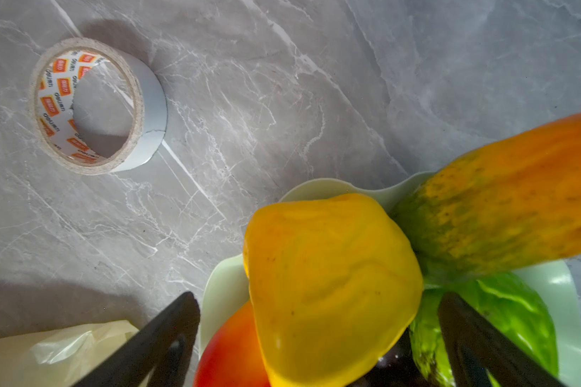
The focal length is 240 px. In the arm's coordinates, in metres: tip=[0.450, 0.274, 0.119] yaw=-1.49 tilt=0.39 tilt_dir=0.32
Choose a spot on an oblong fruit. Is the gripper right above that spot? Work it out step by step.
Oblong fruit: pixel (541, 190)
Where the gripper would land: (318, 304)
Gap right in the image: about 0.069 m
Gap up in the image: about 0.047 m
Image right, in the arm's axes = (cos(yaw), sin(yaw)) = (cos(-1.49), sin(-1.49)) = (0.081, -0.997)
Image up, in the arm's axes = (-sin(yaw), cos(yaw)) = (0.997, 0.081)
Move = gap right * image right + gap up * image up = 0.069 * (0.081, -0.997) + 0.047 * (0.997, 0.081) = (0.052, -0.065) m
New position = tip + move = (0.450, 0.274) + (0.052, -0.065) = (0.502, 0.209) m
Length of the move = sqrt(0.052^2 + (-0.065)^2) = 0.083 m
Lined up (within 0.02 m)? 0.083 >= 0.02, so no
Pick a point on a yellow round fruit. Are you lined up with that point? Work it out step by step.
Yellow round fruit: pixel (331, 278)
Where the gripper would land: (318, 304)
Gap right in the image: about 0.006 m
Gap up in the image: about 0.019 m
Image right, in the arm's axes = (cos(yaw), sin(yaw)) = (cos(-1.49), sin(-1.49)) = (0.081, -0.997)
Image up, in the arm's axes = (-sin(yaw), cos(yaw)) = (0.997, 0.081)
Move = gap right * image right + gap up * image up = 0.006 * (0.081, -0.997) + 0.019 * (0.997, 0.081) = (0.019, -0.004) m
New position = tip + move = (0.450, 0.274) + (0.019, -0.004) = (0.469, 0.270) m
Length of the move = sqrt(0.019^2 + (-0.004)^2) = 0.019 m
Lined up (within 0.02 m)? 0.019 < 0.02, so yes
